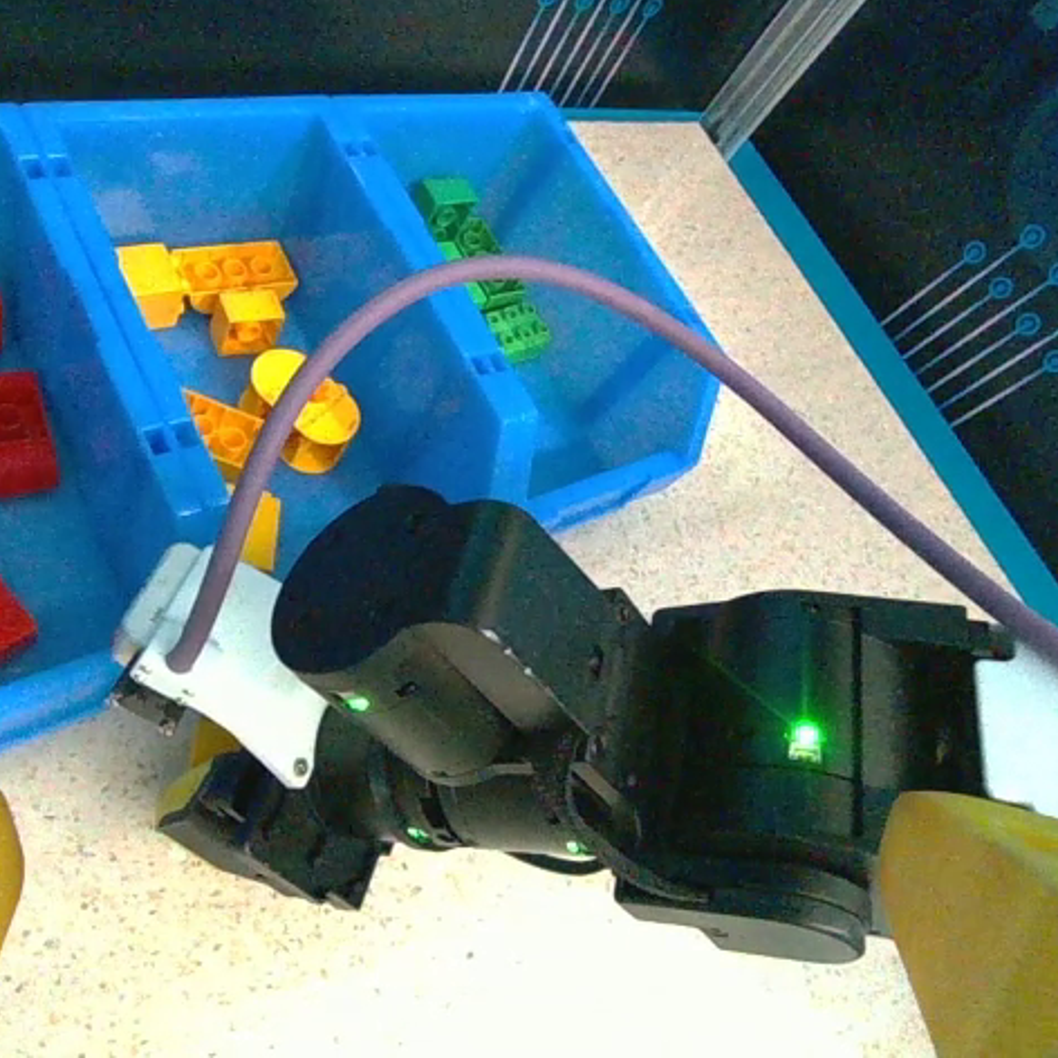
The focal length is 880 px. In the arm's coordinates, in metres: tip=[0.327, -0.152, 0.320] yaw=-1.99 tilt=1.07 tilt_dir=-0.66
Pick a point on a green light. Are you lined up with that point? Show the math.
Green light: at (803, 749)
Spot straight below the gripper: (123, 984)
Gap right in the picture ~ 0.115 m
Gap up in the picture ~ 0.040 m
Picture right, in the arm's axes = (cos(yaw), sin(yaw)) = (cos(-1.99), sin(-1.99)) = (-0.407, -0.913)
Picture up, in the arm's axes = (-sin(yaw), cos(yaw)) = (0.913, -0.407)
Move = gap right * picture right + gap up * picture up = 0.115 * (-0.407, -0.913) + 0.040 * (0.913, -0.407) = (-0.010, -0.121) m
Goal = tip + move = (0.327, -0.152) + (-0.010, -0.121) = (0.317, -0.273) m
Length of the move = sqrt((-0.010)**2 + (-0.121)**2) = 0.121 m
Lined up (within 0.02 m)? 0.121 >= 0.02, so no
